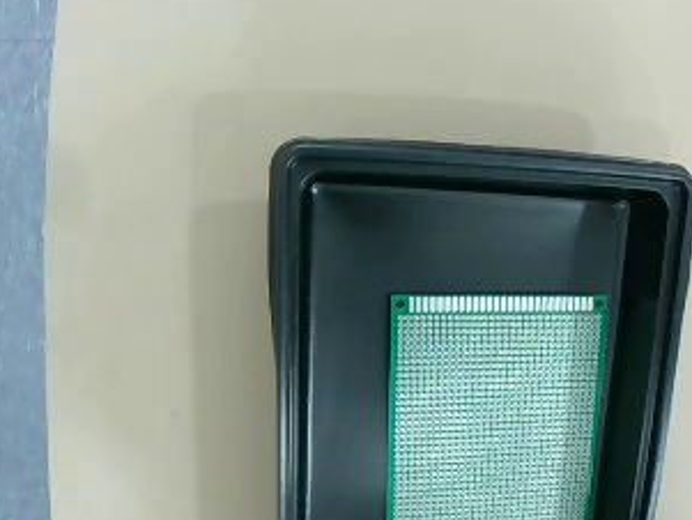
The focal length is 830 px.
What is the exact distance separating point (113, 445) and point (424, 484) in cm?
11.2

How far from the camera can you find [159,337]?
27.5 cm

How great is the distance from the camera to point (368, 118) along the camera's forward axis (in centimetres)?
27.5

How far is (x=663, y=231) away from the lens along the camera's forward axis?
26.2 cm

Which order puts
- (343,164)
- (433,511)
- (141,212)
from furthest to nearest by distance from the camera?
(433,511)
(141,212)
(343,164)

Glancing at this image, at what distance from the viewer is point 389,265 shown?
0.278 m

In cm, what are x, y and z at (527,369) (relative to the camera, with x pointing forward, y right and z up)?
(28.9, 6.5, -3.8)

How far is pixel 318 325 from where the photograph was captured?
0.277 metres

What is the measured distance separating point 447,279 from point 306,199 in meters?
0.057

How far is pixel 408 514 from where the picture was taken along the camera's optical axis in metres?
0.292

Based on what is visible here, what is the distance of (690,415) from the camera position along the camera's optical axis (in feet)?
1.000

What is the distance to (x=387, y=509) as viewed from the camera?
291 millimetres

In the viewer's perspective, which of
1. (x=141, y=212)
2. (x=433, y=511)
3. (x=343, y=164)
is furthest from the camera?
(x=433, y=511)

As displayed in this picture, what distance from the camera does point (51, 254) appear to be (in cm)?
26.8

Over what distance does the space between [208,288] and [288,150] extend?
61mm

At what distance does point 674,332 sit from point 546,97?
92 mm

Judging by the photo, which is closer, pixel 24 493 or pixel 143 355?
pixel 143 355

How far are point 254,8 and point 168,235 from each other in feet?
0.262

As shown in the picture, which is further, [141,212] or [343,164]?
[141,212]

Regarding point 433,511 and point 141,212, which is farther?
point 433,511

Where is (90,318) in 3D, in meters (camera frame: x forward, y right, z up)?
(0.271, -0.086, -0.018)

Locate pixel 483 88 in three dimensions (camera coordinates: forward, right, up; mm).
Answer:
(279, 46, 59)

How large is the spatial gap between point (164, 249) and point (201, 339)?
0.107ft
